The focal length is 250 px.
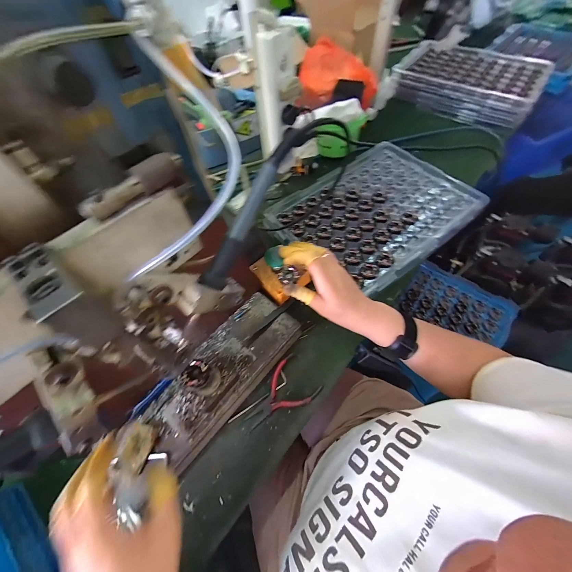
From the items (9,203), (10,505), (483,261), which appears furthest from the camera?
(483,261)

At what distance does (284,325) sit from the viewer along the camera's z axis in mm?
389

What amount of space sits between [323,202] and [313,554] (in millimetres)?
528

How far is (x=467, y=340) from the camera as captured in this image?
37.0cm

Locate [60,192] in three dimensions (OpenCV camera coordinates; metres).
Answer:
(-0.154, -0.064, 0.175)

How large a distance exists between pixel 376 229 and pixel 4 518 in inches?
25.94

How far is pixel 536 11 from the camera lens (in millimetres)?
1108

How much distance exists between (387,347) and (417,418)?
0.322ft

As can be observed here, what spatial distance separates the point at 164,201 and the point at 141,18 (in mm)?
88

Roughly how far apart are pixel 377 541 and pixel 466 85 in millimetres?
1007

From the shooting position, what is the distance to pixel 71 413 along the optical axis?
6.34 inches

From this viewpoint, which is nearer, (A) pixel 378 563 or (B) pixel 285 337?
(A) pixel 378 563

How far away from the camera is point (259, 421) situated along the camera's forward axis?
36.9cm

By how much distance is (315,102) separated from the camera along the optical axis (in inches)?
26.18

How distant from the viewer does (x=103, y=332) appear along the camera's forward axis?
0.139 meters

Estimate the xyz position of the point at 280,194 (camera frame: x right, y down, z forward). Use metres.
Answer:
(-0.013, -0.212, 0.589)

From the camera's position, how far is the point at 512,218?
0.779 meters

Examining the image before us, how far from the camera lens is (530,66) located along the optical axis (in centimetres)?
73.1

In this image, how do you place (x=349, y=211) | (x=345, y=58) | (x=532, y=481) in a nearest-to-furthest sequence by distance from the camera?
(x=532, y=481) < (x=349, y=211) < (x=345, y=58)

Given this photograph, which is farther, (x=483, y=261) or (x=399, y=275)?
(x=483, y=261)

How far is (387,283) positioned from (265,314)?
8.54 inches

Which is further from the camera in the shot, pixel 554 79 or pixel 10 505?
pixel 554 79

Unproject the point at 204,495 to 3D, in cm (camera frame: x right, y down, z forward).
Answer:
(-10.5, 27.2, 33.1)
